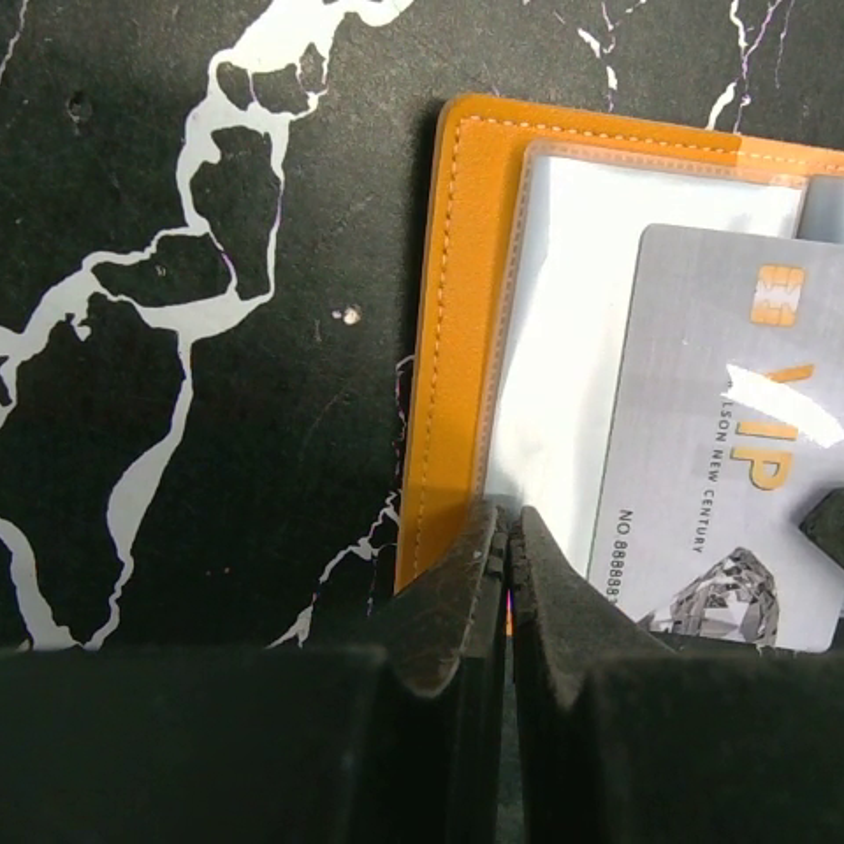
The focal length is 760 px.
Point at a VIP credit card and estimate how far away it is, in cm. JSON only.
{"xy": [771, 317], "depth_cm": 14.6}
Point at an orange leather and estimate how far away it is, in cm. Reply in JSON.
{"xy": [491, 127], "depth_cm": 12.6}
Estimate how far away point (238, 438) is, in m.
0.13
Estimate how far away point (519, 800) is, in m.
0.18
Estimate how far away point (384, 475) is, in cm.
14.3
